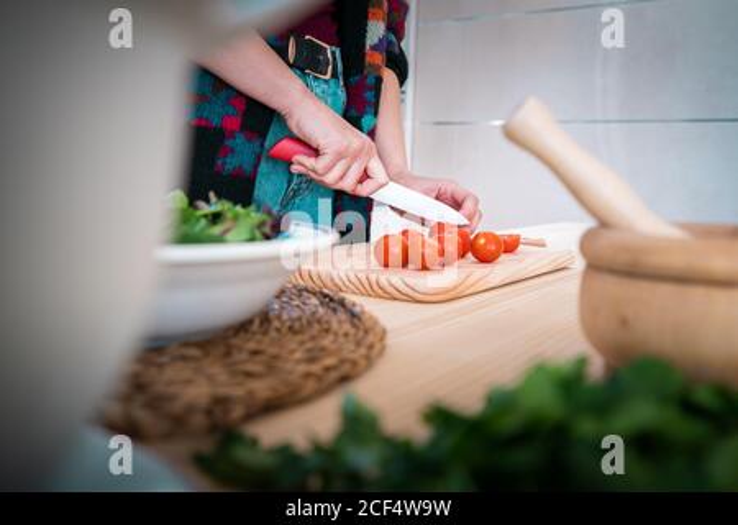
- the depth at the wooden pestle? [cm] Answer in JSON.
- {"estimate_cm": 77.2}
